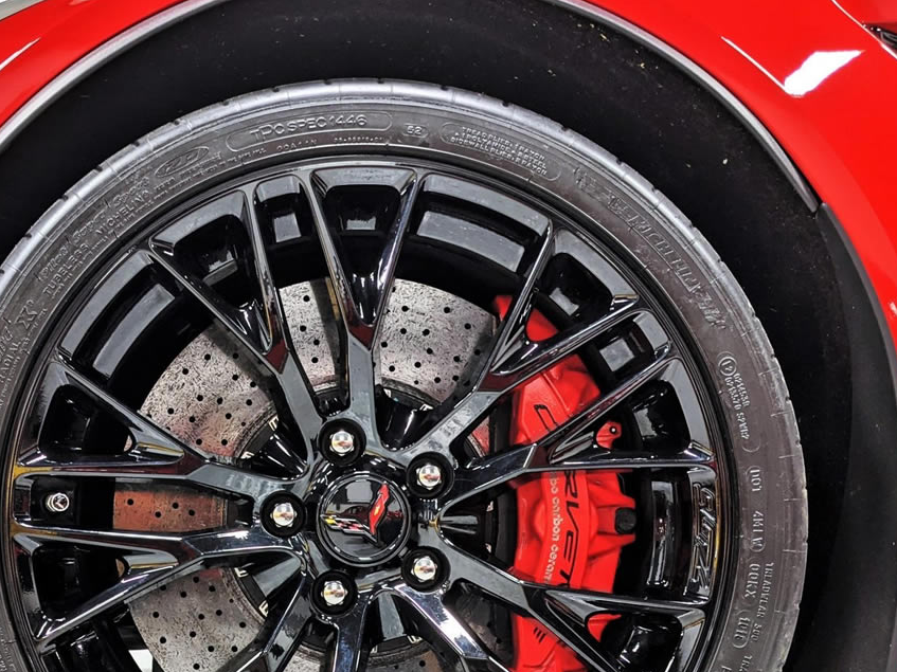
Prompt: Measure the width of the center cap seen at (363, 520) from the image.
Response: ~6.7 cm

